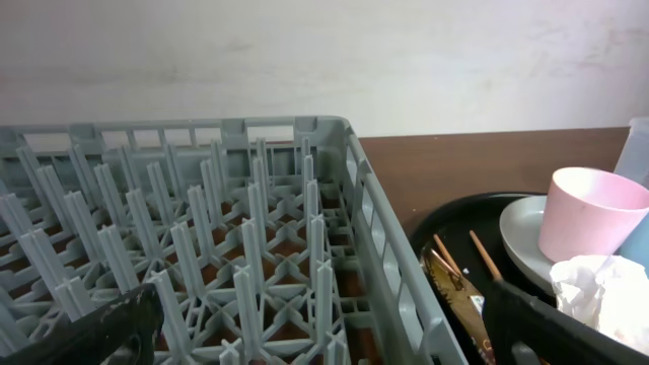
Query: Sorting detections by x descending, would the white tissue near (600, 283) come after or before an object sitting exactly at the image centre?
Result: Before
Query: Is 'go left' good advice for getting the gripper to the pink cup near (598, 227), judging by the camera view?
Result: No
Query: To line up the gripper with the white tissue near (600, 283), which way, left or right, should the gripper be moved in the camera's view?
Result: Right
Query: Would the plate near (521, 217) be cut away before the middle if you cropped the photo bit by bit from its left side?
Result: No
